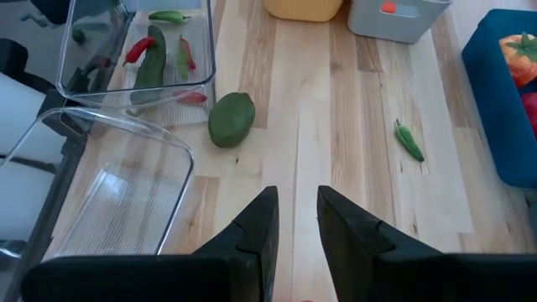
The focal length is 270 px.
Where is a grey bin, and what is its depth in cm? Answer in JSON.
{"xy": [401, 26], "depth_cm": 41.7}
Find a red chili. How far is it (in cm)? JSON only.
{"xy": [146, 42], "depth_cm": 37.0}
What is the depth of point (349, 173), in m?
0.351
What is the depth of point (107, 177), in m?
0.334
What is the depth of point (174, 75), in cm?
39.9
